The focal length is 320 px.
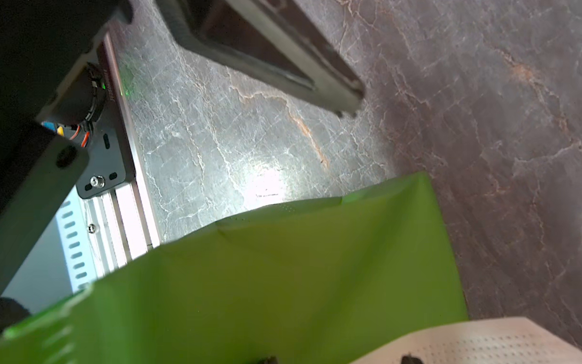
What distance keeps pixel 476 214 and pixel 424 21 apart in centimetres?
15.0

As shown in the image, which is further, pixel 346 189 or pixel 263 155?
pixel 263 155

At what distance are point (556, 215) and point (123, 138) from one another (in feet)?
1.331

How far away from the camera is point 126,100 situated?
37.2cm

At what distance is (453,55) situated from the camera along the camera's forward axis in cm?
24.4

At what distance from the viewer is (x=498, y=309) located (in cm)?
22.6

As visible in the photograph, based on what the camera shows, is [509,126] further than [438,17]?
No

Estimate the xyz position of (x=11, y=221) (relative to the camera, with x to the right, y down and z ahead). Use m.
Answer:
(-0.081, 0.011, 0.106)

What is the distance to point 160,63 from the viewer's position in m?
0.356

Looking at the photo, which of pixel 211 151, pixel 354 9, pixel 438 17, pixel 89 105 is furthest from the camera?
pixel 89 105

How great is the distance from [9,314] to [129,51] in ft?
1.054

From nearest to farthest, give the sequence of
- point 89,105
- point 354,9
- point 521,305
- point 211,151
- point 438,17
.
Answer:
point 521,305, point 438,17, point 354,9, point 211,151, point 89,105

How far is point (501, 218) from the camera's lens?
8.93 inches

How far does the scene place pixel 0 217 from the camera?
4.05 inches

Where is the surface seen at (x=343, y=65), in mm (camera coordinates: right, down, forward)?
(15, -30, 91)

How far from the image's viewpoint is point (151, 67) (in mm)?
360

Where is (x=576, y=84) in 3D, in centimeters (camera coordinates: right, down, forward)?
(20.9, -6.7, 21.0)

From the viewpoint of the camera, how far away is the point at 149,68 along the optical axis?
0.361 metres

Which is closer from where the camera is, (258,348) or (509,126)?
(258,348)

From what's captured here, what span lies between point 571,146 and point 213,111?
0.306 metres

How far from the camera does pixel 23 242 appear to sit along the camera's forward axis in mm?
115

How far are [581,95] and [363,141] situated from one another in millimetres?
163
